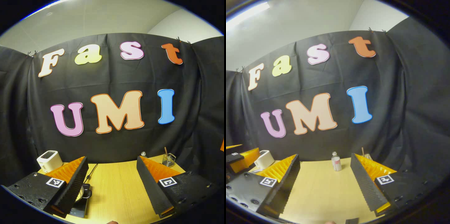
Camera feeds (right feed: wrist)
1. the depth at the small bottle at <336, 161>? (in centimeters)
61.4 cm
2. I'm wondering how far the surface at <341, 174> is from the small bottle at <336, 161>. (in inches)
4.8 in
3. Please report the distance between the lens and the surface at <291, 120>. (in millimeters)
769 mm
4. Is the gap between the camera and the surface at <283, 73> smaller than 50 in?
Yes
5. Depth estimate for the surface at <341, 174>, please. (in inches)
23.3 in
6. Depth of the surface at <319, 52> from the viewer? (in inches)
27.6 in
